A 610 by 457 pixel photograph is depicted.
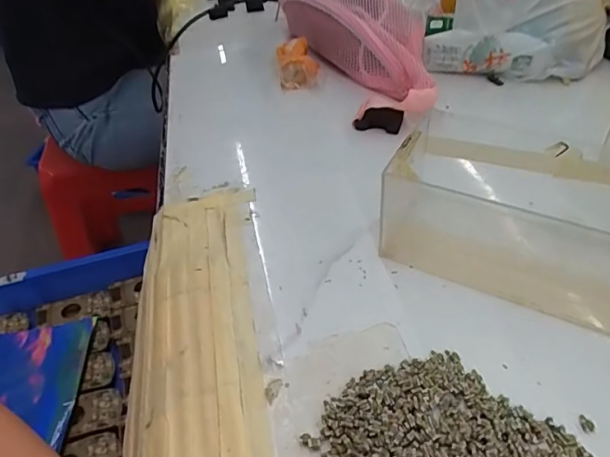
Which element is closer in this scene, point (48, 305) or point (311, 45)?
point (311, 45)

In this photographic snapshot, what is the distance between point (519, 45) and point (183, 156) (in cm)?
36.5

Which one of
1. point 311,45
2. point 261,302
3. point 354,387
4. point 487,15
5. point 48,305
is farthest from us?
point 48,305

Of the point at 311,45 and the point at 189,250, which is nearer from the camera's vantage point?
the point at 189,250

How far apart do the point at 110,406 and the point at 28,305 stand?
0.219m

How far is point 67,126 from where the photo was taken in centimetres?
84.4

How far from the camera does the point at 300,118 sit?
0.492 m

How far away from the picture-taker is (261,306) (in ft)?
1.010

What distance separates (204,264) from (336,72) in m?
0.316

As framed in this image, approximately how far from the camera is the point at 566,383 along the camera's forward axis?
0.849ft

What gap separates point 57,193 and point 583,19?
3.321 feet

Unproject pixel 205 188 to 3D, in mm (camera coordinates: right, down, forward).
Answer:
(-83, -33, 399)

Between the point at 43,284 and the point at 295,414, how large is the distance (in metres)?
0.533

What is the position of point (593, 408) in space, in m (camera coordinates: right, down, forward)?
(0.150, 0.094, 0.248)

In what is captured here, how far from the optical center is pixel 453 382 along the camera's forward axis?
0.843ft

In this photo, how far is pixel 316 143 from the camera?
46.1 centimetres

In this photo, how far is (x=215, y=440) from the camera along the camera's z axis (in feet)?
0.779

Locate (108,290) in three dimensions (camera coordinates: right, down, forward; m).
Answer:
(-0.281, 0.089, 0.682)

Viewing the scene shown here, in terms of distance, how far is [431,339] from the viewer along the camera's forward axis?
284 mm

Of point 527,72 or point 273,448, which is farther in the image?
point 527,72

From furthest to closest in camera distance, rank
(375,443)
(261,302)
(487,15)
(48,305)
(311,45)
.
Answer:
(48,305) → (311,45) → (487,15) → (261,302) → (375,443)

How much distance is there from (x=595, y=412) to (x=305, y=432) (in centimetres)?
15.1

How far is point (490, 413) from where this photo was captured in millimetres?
243
